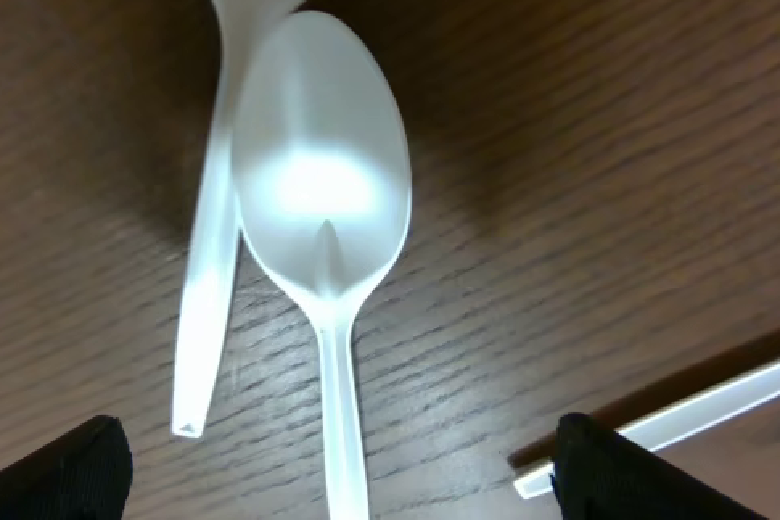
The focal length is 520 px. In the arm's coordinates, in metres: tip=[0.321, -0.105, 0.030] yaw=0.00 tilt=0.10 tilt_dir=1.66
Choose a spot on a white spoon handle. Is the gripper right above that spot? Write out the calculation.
White spoon handle: pixel (341, 427)
Going straight down, the gripper lands at: (333, 349)
Offset right in the image ≈ 0.003 m
Offset up in the image ≈ -0.026 m
Image right, in the arm's axes = (cos(yaw), sin(yaw)) = (cos(0.00), sin(0.00)) = (1.000, 0.000)
Image up, in the arm's axes = (-sin(yaw), cos(yaw)) = (0.000, 1.000)
Move = offset right × image right + offset up × image up = 0.003 × (1.000, 0.000) + (-0.026) × (0.000, 1.000) = (0.003, -0.026) m
New position = tip + move = (0.321, -0.105) + (0.003, -0.026) = (0.324, -0.131) m
Length of the move = √(0.003² + (-0.026)²) = 0.026 m
Lined up (within 0.02 m)? 0.026 ≥ 0.02, so no
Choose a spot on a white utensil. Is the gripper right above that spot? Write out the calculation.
White utensil: pixel (256, 18)
Going straight down, the gripper lands at: (333, 349)
Offset right in the image ≈ -0.016 m
Offset up in the image ≈ 0.077 m
Image right, in the arm's axes = (cos(yaw), sin(yaw)) = (cos(0.00), sin(0.00)) = (1.000, 0.000)
Image up, in the arm's axes = (-sin(yaw), cos(yaw)) = (0.000, 1.000)
Move = offset right × image right + offset up × image up = -0.016 × (1.000, 0.000) + 0.077 × (0.000, 1.000) = (-0.016, 0.077) m
New position = tip + move = (0.321, -0.105) + (-0.016, 0.077) = (0.305, -0.028) m
Length of the move = √((-0.016)² + 0.077²) = 0.079 m
Lined up (within 0.02 m)? 0.079 ≥ 0.02, so no
